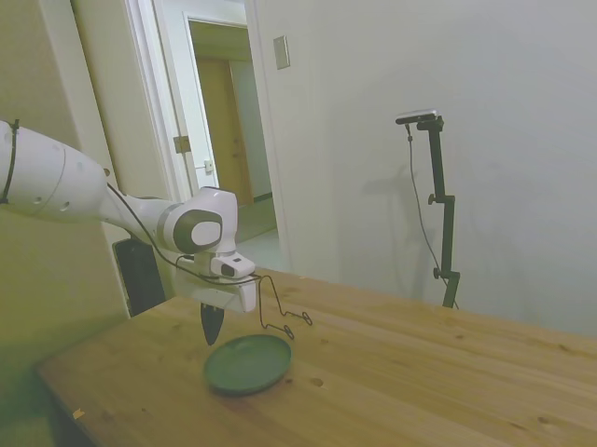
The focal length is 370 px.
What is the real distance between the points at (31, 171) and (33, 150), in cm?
2.7
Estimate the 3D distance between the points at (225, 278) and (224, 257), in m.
0.044
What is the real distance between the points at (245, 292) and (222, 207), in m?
0.180
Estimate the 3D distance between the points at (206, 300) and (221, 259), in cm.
10.9
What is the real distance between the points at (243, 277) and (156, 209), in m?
0.219
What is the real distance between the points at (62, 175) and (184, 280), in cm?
39.8
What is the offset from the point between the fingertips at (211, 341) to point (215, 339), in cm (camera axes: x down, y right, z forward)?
-0.5, 1.1, -0.1
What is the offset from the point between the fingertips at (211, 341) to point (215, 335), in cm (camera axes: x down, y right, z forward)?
-1.5, 1.2, -0.7
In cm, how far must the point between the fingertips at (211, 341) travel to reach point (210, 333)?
2.7
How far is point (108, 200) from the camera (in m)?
0.643
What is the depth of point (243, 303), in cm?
74.6
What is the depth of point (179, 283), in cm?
82.2
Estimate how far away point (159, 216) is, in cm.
68.2
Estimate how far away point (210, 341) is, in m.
0.810
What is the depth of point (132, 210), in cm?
69.6
